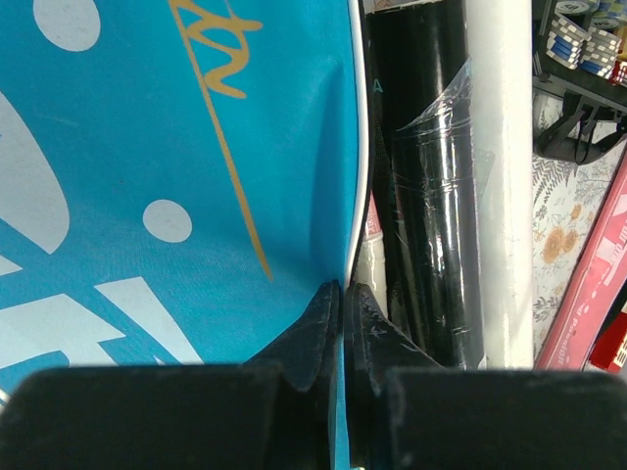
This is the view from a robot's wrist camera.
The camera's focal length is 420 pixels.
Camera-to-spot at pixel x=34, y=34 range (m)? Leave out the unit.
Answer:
0.168
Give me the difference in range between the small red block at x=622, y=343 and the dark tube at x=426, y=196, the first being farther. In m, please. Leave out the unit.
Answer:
0.357
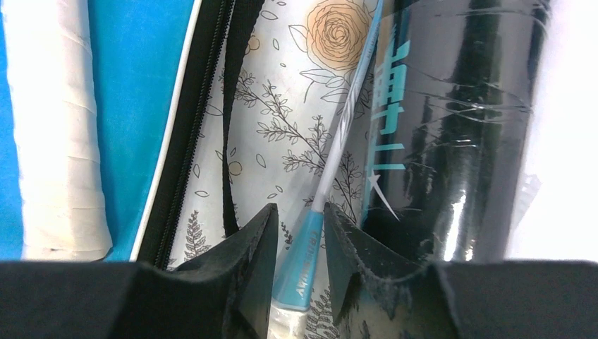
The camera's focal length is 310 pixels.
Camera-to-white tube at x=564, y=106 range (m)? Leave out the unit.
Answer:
0.160
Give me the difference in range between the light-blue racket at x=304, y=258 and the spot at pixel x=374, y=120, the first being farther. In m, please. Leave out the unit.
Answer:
0.032
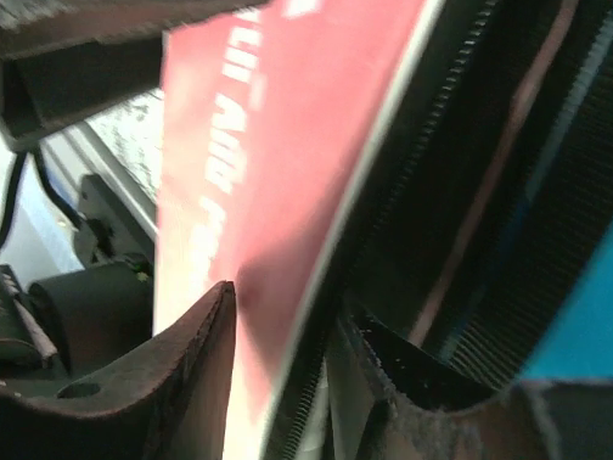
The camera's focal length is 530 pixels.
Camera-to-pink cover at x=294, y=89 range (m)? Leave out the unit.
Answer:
0.143
